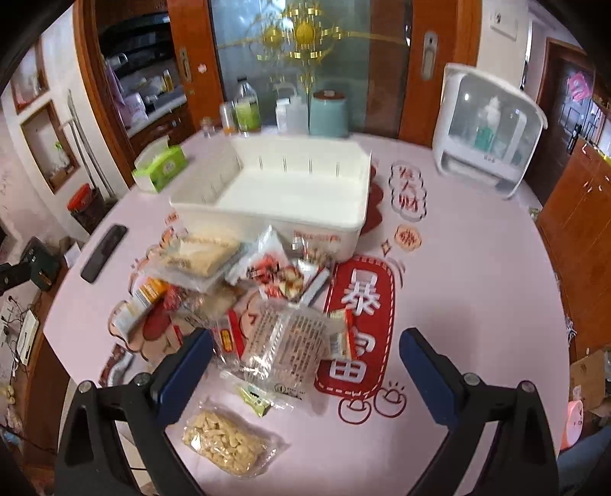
The distance from the camera to the empty white bin at (290, 191) is 45.2 centimeters.
The front-to-back separation from the spot at (242, 283) back to the spot at (164, 124) is 85.1 centimeters.
Of the two, the tabletop at (477, 305) and the spot at (434, 218), the one nearest the camera is the tabletop at (477, 305).
